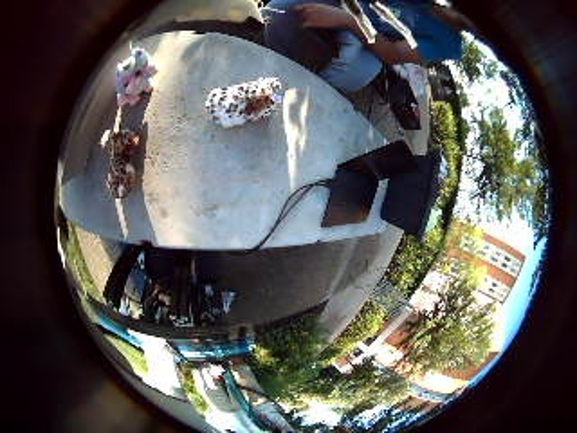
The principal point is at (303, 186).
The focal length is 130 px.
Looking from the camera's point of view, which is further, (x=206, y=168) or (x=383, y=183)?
(x=383, y=183)

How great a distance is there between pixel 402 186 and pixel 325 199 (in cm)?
53.4

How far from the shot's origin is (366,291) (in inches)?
117.03

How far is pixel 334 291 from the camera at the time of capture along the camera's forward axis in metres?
1.895

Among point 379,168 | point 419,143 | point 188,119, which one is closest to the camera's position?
point 188,119

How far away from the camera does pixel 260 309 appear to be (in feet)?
3.882

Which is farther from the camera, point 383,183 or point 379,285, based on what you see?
point 379,285

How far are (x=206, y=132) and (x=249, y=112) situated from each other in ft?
0.368

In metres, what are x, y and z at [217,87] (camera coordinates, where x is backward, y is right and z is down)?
(-0.222, -0.195, -0.261)

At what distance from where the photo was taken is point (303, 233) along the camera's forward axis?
499 mm

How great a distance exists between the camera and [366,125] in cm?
53.5

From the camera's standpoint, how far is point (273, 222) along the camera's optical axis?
411 mm

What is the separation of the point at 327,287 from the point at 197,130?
2.149m

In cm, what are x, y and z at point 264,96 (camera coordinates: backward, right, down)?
(-21.3, -7.0, -19.6)

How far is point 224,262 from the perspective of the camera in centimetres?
85.9

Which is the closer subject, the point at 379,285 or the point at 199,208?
the point at 199,208

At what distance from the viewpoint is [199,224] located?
0.293 metres

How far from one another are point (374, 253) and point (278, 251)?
2105 millimetres

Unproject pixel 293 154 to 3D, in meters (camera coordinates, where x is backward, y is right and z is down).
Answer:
(-0.379, -0.024, -0.131)

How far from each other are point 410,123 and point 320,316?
9.547ft

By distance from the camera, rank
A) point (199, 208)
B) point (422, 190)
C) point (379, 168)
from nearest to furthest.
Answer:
point (199, 208)
point (379, 168)
point (422, 190)

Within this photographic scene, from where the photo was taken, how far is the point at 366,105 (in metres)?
1.145

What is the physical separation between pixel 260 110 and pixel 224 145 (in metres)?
0.116
